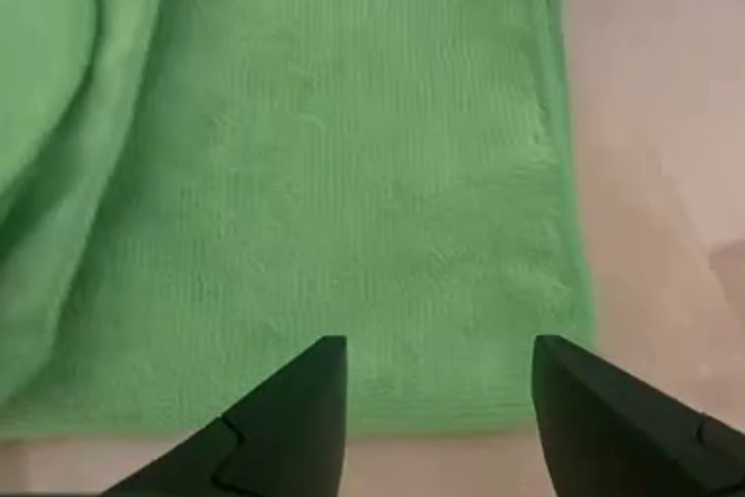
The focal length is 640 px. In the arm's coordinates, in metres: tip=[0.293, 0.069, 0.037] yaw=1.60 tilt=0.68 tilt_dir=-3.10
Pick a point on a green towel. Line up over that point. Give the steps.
Green towel: pixel (168, 137)
Where the gripper would land: (437, 391)
Error right in the image ≈ -0.075 m
Error up in the image ≈ 0.069 m
Image right, in the arm's axes = (cos(yaw), sin(yaw)) = (cos(1.60), sin(1.60)) = (-0.029, 1.000)
Image up, in the arm's axes = (-sin(yaw), cos(yaw)) = (-1.000, -0.029)
Move = error right * image right + error up * image up = -0.075 * (-0.029, 1.000) + 0.069 * (-1.000, -0.029) = (-0.067, -0.077) m
New position = tip + move = (0.293, 0.069) + (-0.067, -0.077) = (0.226, -0.008) m
Length of the move = sqrt((-0.067)^2 + (-0.077)^2) = 0.102 m
Lined up already (within 0.02 m)? 0.102 >= 0.02, so no
